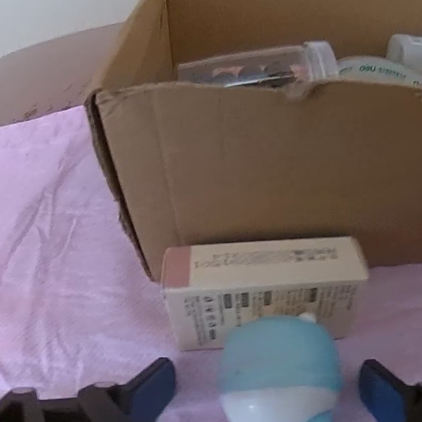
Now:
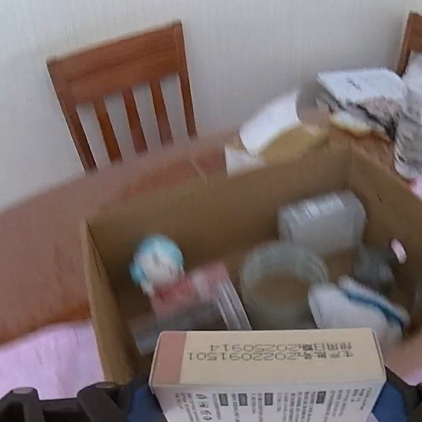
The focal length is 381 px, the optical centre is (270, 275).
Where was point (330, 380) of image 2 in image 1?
moved
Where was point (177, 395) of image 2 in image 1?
moved
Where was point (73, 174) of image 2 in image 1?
hidden
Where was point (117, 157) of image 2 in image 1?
hidden
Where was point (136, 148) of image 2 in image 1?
hidden
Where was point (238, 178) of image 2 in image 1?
out of view
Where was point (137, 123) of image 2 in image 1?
hidden
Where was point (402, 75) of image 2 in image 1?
out of view
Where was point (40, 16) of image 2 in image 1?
out of view
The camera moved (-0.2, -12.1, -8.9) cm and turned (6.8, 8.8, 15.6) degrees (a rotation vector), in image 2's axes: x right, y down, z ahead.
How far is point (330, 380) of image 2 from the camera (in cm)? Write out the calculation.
In image 1: it moved, so can't triangulate
Depth by eye ≈ 11.3 cm
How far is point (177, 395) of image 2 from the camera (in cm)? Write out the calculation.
In image 1: it moved, so can't triangulate
Depth by eye ≈ 11.3 cm
